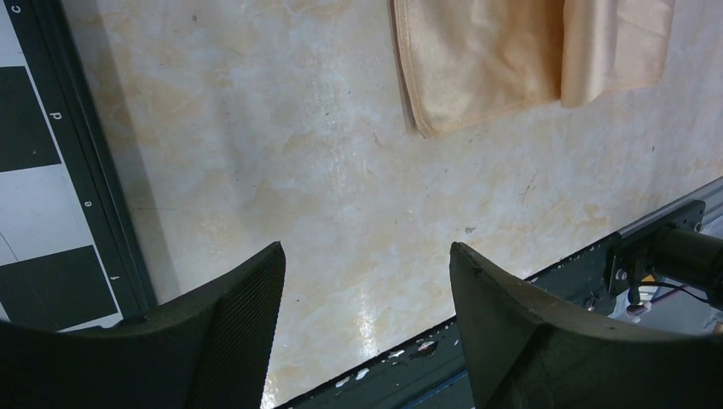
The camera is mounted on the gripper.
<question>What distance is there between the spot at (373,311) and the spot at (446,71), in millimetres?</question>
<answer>175</answer>
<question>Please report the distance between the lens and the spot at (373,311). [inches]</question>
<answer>10.7</answer>
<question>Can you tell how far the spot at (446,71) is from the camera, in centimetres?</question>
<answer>23.7</answer>
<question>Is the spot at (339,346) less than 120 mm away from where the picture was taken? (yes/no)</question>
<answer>no</answer>
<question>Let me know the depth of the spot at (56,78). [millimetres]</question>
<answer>134</answer>
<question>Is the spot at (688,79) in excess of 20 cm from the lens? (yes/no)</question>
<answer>yes</answer>
